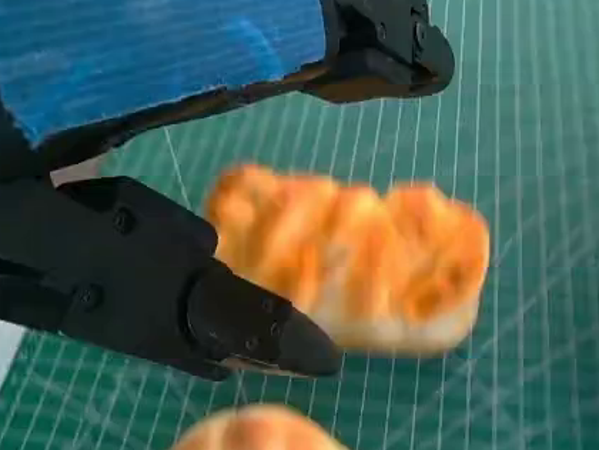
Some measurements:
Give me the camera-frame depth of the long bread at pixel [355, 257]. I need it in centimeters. 18.4 cm.
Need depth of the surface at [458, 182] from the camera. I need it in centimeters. 25.6 cm.
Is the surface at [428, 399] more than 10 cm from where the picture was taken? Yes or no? Yes.
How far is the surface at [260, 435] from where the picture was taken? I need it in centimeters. 16.2 cm.
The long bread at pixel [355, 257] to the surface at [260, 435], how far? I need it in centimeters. 6.2 cm.
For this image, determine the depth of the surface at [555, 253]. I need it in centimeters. 23.1 cm.
